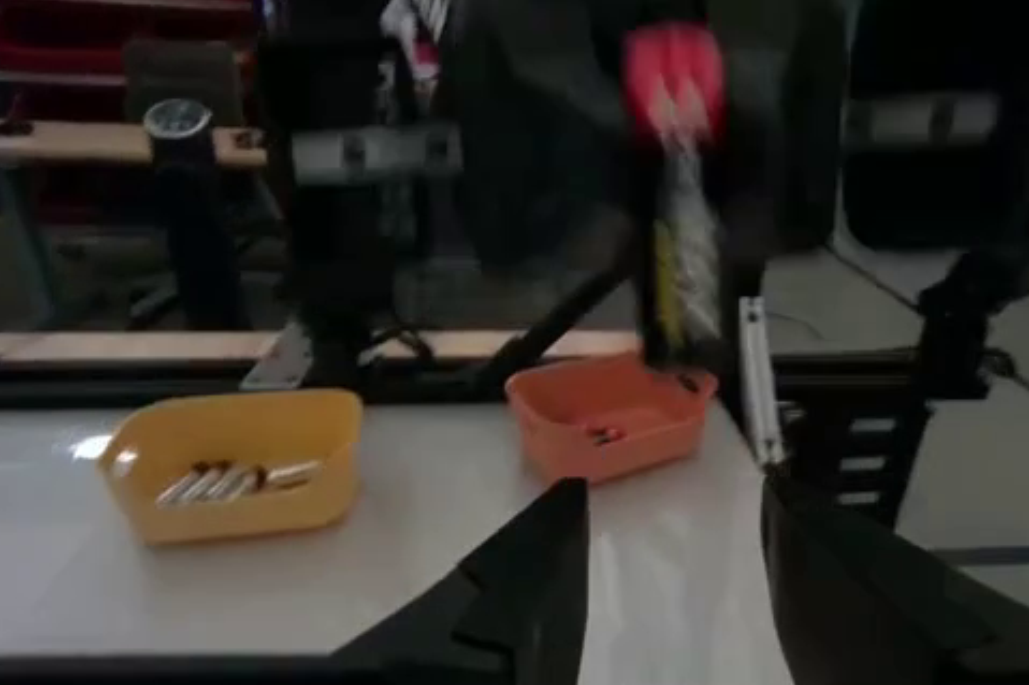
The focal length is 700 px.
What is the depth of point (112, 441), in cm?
44.8
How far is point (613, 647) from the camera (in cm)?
38.8
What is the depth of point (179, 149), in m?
1.453
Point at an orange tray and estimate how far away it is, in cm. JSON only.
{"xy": [606, 415], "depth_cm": 60.9}
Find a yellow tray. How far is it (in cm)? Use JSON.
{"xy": [233, 462], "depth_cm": 51.1}
